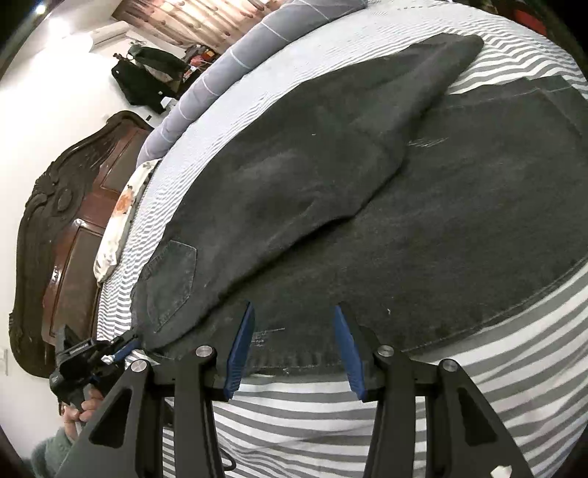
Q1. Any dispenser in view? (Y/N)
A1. N

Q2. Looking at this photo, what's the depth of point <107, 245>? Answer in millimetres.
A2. 706

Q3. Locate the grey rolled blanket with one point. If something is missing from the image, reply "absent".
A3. <235, 70>

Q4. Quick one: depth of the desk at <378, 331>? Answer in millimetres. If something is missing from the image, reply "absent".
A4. absent

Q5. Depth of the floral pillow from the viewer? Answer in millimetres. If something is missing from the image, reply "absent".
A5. 772

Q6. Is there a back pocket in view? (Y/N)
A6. Y

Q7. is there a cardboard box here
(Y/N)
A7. N

